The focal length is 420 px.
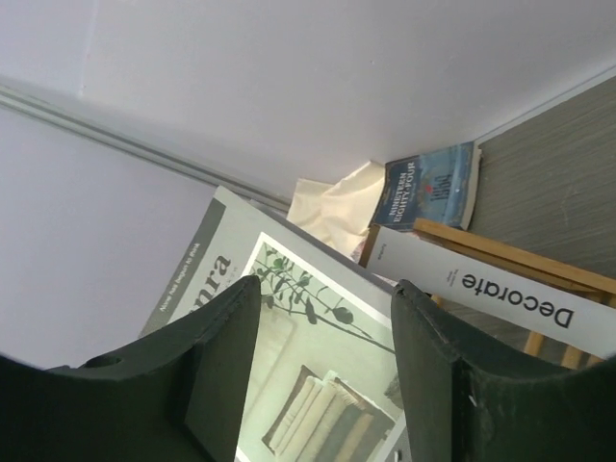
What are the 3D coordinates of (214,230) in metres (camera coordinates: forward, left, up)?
(0.308, 0.068, 0.000)

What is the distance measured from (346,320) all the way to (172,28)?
550mm

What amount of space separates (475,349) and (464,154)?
64.2 cm

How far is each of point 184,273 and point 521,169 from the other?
50.8 cm

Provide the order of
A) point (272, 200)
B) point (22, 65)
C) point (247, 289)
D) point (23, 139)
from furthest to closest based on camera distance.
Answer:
point (272, 200) > point (23, 139) > point (22, 65) > point (247, 289)

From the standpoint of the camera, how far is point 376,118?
0.715 meters

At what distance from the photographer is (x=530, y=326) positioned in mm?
317

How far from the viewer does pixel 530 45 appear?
526 millimetres

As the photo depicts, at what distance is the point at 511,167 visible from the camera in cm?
61.1

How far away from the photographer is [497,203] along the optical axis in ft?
2.014

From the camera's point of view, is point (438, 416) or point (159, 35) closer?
point (438, 416)

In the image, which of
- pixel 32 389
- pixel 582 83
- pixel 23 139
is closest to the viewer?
pixel 32 389

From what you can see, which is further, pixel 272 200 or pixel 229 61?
pixel 272 200

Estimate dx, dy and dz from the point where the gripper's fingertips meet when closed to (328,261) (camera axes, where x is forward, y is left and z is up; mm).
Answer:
(99, -7, 2)

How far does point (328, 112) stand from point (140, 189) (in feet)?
1.440

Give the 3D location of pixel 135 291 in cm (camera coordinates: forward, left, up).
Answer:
(83.4, 33.7, -11.8)

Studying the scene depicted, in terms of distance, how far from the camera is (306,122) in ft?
2.475

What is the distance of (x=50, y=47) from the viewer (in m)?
0.686

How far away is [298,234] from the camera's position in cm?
26.5

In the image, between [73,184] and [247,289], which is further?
[73,184]

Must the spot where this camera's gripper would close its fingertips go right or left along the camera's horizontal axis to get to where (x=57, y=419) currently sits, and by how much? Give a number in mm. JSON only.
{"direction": "left", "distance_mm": 33}

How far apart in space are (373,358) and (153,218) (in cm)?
76.0

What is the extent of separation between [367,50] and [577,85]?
297mm

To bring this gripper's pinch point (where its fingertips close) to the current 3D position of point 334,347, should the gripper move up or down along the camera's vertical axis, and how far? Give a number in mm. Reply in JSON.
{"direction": "down", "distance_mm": 47}

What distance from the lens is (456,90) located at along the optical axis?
2.044 feet

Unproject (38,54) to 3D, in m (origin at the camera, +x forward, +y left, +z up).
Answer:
(0.707, 0.442, 0.290)

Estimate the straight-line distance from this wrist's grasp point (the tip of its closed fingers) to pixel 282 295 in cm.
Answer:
12.0
